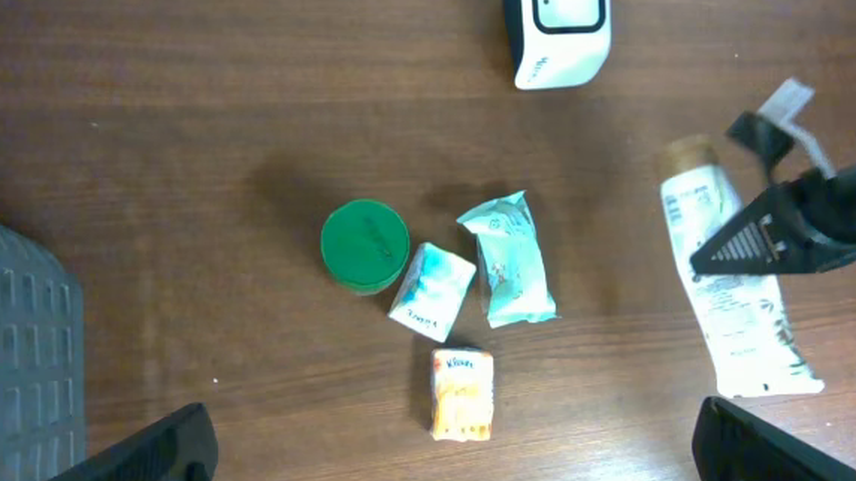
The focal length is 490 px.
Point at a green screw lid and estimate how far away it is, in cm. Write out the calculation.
Location: (365, 241)
Opposite edges: (365, 200), (365, 293)
Apparent span = 293 - 200 = 93 px
True span ≈ 6.9 cm
Depth = focal length · true span / apparent span = 490 · 6.9 / 93 = 36.4 cm
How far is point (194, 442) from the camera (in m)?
0.09
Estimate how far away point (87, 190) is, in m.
0.41
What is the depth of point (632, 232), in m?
0.50
